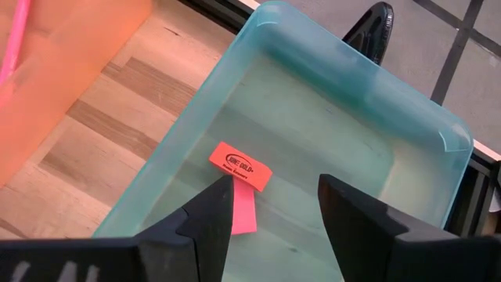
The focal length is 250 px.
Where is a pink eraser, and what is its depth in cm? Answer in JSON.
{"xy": [244, 213], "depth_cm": 20.4}
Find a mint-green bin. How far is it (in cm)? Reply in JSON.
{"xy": [337, 149], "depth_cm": 23.7}
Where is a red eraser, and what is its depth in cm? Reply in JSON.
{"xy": [240, 166], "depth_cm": 20.6}
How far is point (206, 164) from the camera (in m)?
0.21
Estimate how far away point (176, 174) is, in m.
0.21
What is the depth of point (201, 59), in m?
0.23
